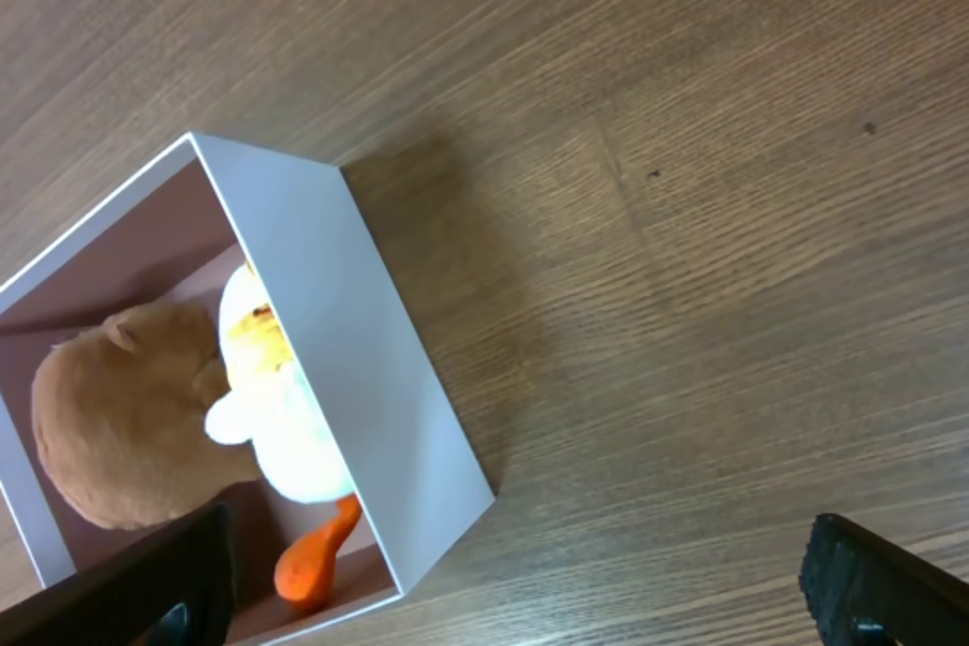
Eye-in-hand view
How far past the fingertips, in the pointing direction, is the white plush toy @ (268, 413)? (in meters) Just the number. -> 0.141
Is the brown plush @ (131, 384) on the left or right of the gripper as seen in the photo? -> left
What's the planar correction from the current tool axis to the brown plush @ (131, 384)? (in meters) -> left: 0.193 and down: 0.072
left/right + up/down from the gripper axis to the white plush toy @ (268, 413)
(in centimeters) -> left: 11.6 and down: 7.1
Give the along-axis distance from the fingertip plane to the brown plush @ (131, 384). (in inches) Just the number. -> 6.6
